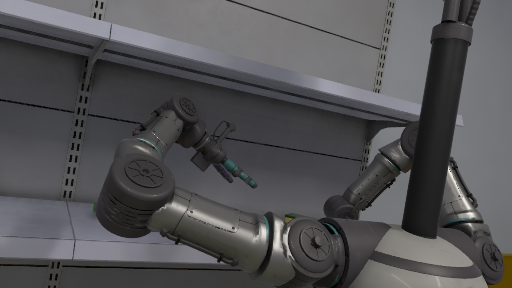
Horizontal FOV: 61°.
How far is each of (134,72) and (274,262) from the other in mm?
788

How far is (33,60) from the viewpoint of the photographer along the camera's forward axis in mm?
1063

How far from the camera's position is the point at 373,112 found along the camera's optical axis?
128.2 centimetres

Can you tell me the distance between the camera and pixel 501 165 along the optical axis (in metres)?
1.958

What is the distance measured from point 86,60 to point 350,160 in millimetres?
903

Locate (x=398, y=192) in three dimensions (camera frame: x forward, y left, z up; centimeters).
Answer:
(169.7, -55.9, -19.0)

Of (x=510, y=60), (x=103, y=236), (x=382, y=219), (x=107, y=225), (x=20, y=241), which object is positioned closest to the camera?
(x=107, y=225)

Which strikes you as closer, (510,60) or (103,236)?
(103,236)

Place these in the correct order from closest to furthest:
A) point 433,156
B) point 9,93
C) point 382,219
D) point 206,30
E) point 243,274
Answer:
1. point 433,156
2. point 9,93
3. point 206,30
4. point 243,274
5. point 382,219

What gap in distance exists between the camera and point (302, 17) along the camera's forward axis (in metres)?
1.384

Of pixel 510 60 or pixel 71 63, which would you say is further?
pixel 510 60

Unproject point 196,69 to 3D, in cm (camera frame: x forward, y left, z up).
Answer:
(102.6, 14.1, 17.7)

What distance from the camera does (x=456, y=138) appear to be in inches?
71.55

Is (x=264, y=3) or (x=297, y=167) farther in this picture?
(x=297, y=167)

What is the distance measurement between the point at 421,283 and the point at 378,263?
5.9cm

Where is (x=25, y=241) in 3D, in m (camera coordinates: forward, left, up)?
(0.748, 0.398, -0.169)

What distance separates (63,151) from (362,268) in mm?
832

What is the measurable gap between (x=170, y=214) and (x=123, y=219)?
5.6cm

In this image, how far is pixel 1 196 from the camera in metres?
1.047

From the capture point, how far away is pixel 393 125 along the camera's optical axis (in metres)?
1.425

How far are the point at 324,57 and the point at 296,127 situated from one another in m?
0.253

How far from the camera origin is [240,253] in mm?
556

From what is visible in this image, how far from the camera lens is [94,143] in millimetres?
1139
